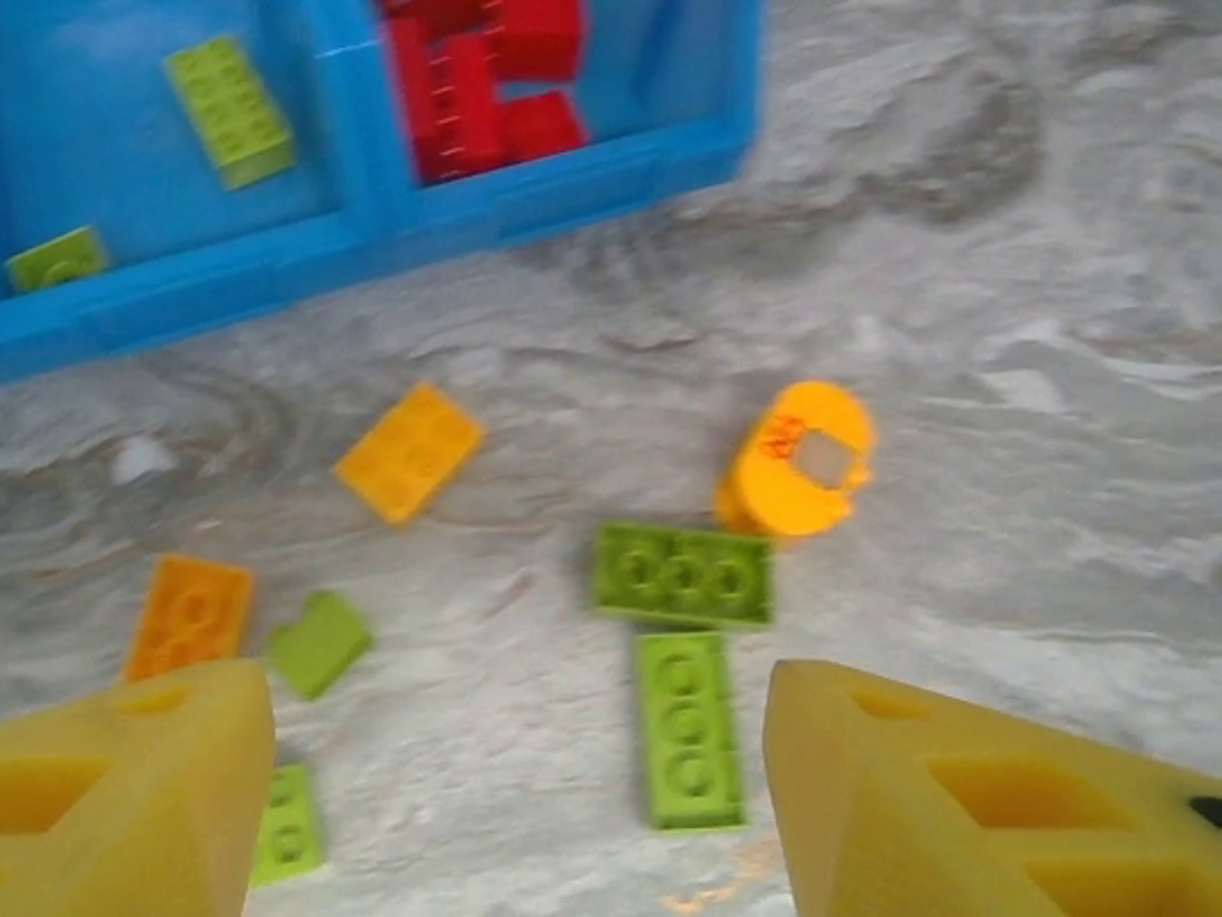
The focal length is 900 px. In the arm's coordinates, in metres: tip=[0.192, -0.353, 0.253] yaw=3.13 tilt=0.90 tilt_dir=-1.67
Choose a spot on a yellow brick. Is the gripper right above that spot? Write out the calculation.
Yellow brick: at (410, 451)
Where the gripper would land: (444, 774)
Error right in the image ≈ -0.016 m
Error up in the image ≈ 0.108 m
Image right, in the arm's axes = (cos(yaw), sin(yaw)) = (cos(3.13), sin(3.13)) = (-1.000, 0.012)
Image up, in the arm's axes = (-sin(yaw), cos(yaw)) = (-0.012, -1.000)
Move = error right × image right + error up × image up = -0.016 × (-1.000, 0.012) + 0.108 × (-0.012, -1.000) = (0.015, -0.108) m
Goal = tip + move = (0.192, -0.353) + (0.015, -0.108) = (0.207, -0.461) m
Distance to move = √(0.015² + (-0.108)²) = 0.109 m
Lined up (within 0.02 m)? 0.109 ≥ 0.02, so no
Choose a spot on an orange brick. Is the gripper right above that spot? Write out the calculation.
Orange brick: at (194, 615)
Where the gripper would land: (444, 774)
Error right in the image ≈ -0.086 m
Error up in the image ≈ 0.047 m
Image right, in the arm's axes = (cos(yaw), sin(yaw)) = (cos(3.13), sin(3.13)) = (-1.000, 0.012)
Image up, in the arm's axes = (-sin(yaw), cos(yaw)) = (-0.012, -1.000)
Move = error right × image right + error up × image up = -0.086 × (-1.000, 0.012) + 0.047 × (-0.012, -1.000) = (0.085, -0.048) m
Goal = tip + move = (0.192, -0.353) + (0.085, -0.048) = (0.277, -0.401) m
Distance to move = √(0.085² + (-0.048)²) = 0.098 m
Lined up (within 0.02 m)? 0.098 ≥ 0.02, so no
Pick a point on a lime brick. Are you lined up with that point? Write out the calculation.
Lime brick: at (228, 110)
Where the gripper would land: (444, 774)
Error right in the image ≈ -0.101 m
Error up in the image ≈ 0.255 m
Image right, in the arm's axes = (cos(yaw), sin(yaw)) = (cos(3.13), sin(3.13)) = (-1.000, 0.012)
Image up, in the arm's axes = (-sin(yaw), cos(yaw)) = (-0.012, -1.000)
Move = error right × image right + error up × image up = -0.101 × (-1.000, 0.012) + 0.255 × (-0.012, -1.000) = (0.098, -0.256) m
Goal = tip + move = (0.192, -0.353) + (0.098, -0.256) = (0.290, -0.609) m
Distance to move = √(0.098² + (-0.256)²) = 0.274 m
Lined up (within 0.02 m)? 0.274 ≥ 0.02, so no
